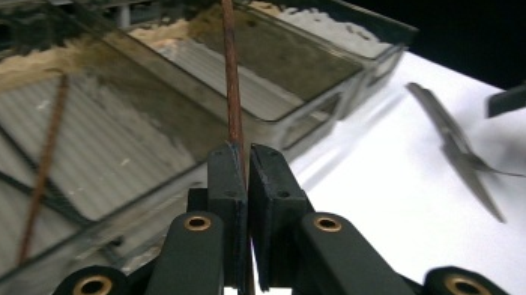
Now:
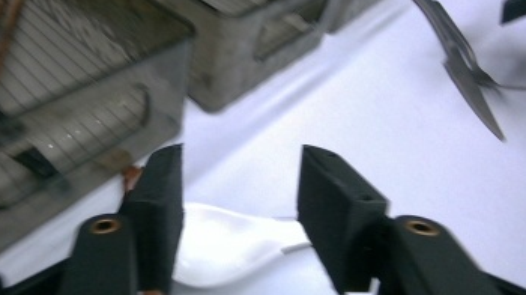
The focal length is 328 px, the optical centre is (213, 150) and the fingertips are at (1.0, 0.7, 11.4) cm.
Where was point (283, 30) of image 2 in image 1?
[305, 122]
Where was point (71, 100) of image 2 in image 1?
[143, 204]
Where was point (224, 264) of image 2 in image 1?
out of view
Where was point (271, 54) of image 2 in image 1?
[294, 145]
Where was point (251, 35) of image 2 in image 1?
[281, 133]
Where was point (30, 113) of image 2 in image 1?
[112, 217]
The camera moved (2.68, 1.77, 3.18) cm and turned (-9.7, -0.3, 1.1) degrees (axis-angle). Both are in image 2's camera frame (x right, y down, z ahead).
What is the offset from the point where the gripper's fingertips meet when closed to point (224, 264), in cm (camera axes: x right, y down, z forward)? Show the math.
Same point in image 1: out of view, so can't triangulate
Depth by eye ≈ 16.6 cm
Right of the camera = (x − centre x) × depth ÷ focal length = (224 − 213) × 16.6 ÷ 328 = 0.6 cm
Down from the camera = (y − centre y) × depth ÷ focal length = (264 − 150) × 16.6 ÷ 328 = 5.8 cm
From the fingertips = (right, down, depth) − fingertips = (0.6, 5.8, 16.6) − (1.0, 0.7, 11.4) = (-0.4, 5.1, 5.2) cm
Between the fingers? no
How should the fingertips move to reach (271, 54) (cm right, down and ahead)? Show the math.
Same point in image 1: (294, 145)
Lens distortion: small
Without the rotation = (294, 145) rotated by (9.7, 0.3, -1.1) degrees = (297, 87)
Disparity in y = 87 − 54 = 33 px
Pixels from centre = 87 − 150 = -63 px
Depth = (focal length × move down − pixels from centre × move ahead) ÷ disparity = (328 × 1.77 − (-63) × 3.18) ÷ 33 = (580.56 − (-200.34)) ÷ 33 = 780.9 ÷ 33 = 23.7 cm
Right of the camera = (x − centre x) × depth ÷ focal length = (271 − 213) × 23.7 ÷ 328 = 4.2 cm
Down from the camera = (y − centre y) × depth ÷ focal length = (54 − 150) × 23.7 ÷ 328 = -6.9 cm
From the fingertips = (right, down, depth) − fingertips = (4.2, -6.9, 23.7) − (1.0, 0.7, 11.4) = (3.2, -7.6, 12.3) cm
Between the fingers? no
